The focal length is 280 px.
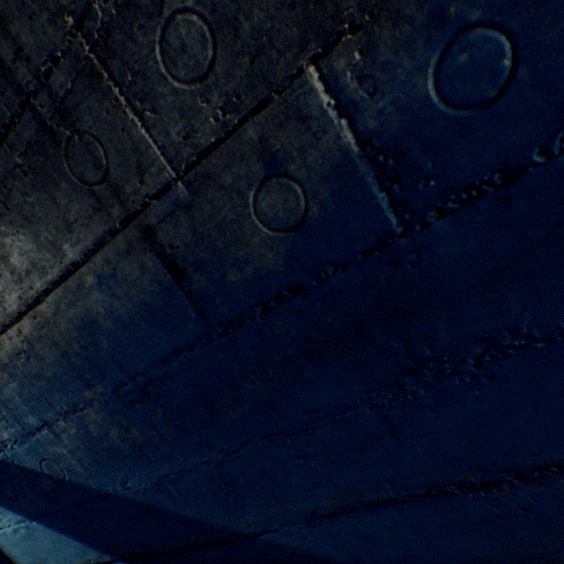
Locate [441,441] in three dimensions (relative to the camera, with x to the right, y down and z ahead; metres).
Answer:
(0.37, 0.37, 0.66)

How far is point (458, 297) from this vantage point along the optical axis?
0.55 meters

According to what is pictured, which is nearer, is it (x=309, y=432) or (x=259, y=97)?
(x=259, y=97)

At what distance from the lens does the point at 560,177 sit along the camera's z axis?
46cm

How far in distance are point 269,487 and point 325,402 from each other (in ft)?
1.22

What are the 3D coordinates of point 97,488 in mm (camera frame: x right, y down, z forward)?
(-683, 765, 1044)

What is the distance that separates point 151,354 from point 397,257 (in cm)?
68

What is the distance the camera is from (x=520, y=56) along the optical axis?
16.6 inches

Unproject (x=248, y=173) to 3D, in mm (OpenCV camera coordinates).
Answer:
(-66, -218, 564)

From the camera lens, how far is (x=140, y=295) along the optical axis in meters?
0.72

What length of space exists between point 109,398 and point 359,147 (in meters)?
0.97

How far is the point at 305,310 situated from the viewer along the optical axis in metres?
0.63

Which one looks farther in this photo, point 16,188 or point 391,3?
point 16,188

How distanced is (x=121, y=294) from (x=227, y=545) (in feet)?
3.08

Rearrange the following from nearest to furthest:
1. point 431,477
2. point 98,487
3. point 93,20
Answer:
point 93,20 → point 431,477 → point 98,487

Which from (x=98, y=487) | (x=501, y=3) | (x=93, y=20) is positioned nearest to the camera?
(x=501, y=3)

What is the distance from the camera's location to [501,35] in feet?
1.38

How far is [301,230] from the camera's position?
58cm

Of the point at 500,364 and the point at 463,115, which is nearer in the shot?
the point at 463,115

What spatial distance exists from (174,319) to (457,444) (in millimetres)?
739

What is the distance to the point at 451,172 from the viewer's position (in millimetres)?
487

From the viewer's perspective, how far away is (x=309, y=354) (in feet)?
2.18

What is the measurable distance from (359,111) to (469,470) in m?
0.82
